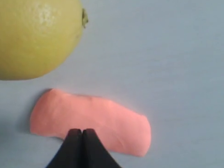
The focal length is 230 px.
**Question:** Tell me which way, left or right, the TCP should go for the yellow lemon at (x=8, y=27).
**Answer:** From what I can see, left.

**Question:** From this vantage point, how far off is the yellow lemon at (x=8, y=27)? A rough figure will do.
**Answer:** 88 mm, roughly.

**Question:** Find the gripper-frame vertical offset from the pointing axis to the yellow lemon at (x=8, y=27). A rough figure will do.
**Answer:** Around 63 mm up, I think.

